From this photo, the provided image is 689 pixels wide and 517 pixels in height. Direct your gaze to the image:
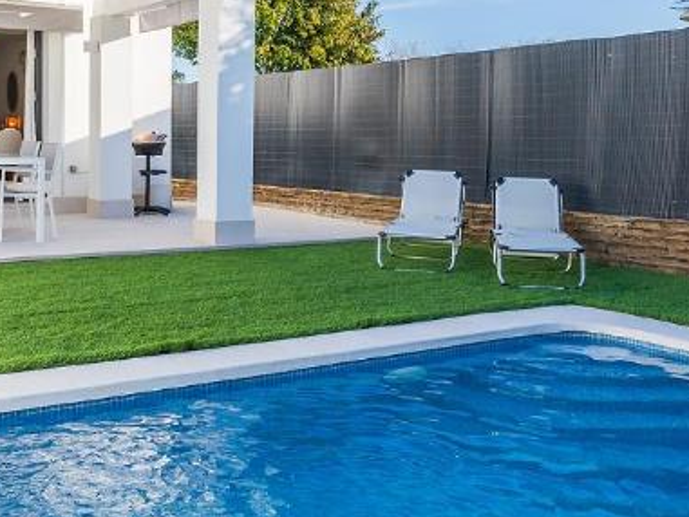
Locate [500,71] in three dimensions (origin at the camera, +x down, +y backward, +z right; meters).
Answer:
(-2.62, -14.17, 2.16)

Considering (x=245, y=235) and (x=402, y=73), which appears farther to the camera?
(x=402, y=73)

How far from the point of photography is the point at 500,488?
17.8 feet

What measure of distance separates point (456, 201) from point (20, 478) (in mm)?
8560

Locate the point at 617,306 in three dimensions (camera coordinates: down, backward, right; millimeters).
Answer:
(458, -10073, 2654)

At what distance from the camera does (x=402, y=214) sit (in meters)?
13.2

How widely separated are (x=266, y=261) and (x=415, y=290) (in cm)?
227

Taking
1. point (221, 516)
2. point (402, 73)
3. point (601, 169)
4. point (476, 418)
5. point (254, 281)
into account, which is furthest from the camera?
point (402, 73)

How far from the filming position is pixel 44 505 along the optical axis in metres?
4.89

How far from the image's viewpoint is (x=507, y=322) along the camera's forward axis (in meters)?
9.10

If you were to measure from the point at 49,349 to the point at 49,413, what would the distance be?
1.10 meters

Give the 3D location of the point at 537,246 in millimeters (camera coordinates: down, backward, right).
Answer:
(-137, -11136, 2091)

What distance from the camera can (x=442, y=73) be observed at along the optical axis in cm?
1519

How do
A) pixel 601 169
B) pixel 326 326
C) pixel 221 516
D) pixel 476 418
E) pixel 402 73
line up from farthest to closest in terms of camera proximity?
pixel 402 73 > pixel 601 169 > pixel 326 326 > pixel 476 418 > pixel 221 516

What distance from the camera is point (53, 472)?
5.32 metres

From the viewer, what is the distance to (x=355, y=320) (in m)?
8.80

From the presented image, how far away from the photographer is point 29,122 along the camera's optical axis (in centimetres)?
1695

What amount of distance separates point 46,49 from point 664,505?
14.2m

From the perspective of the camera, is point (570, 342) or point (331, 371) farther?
point (570, 342)

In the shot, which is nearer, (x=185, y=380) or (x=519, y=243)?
(x=185, y=380)

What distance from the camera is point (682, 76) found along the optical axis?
11916 millimetres

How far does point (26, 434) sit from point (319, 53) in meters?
25.8

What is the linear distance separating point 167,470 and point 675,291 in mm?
7035
